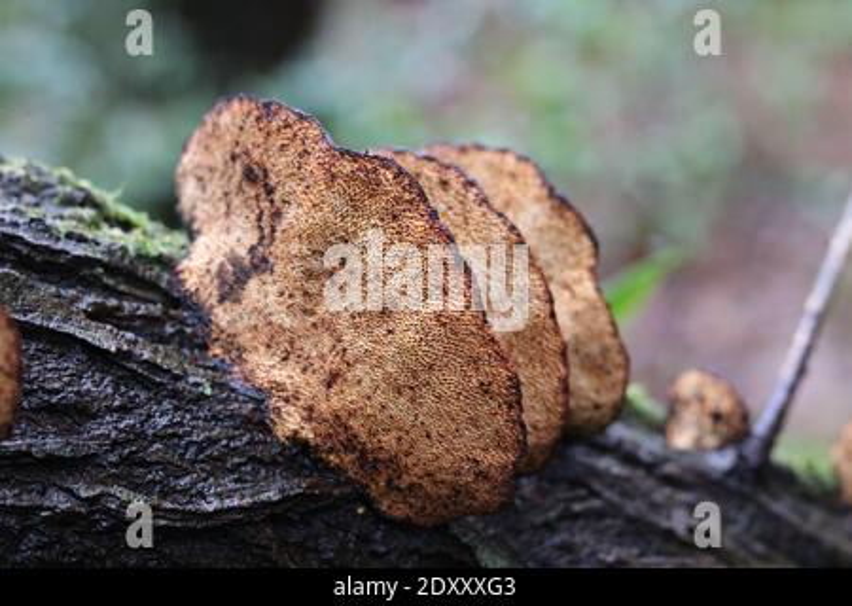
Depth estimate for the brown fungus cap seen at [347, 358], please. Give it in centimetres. 21.4 centimetres
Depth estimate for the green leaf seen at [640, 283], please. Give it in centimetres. 32.6 centimetres
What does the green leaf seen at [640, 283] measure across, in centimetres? 0.8 centimetres
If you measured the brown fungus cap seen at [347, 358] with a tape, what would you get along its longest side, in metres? 0.069 metres
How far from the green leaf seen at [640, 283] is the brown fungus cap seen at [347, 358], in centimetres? 12.6 centimetres
